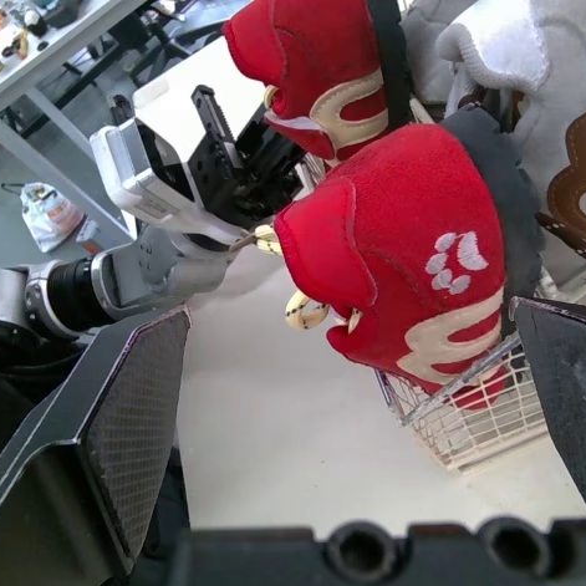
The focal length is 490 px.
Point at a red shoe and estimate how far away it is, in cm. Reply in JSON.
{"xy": [392, 243], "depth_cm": 13.2}
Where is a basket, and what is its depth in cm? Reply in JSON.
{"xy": [498, 426], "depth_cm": 25.1}
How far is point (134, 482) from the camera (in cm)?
7.1
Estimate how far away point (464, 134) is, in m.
0.136
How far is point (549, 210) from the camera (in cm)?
18.4
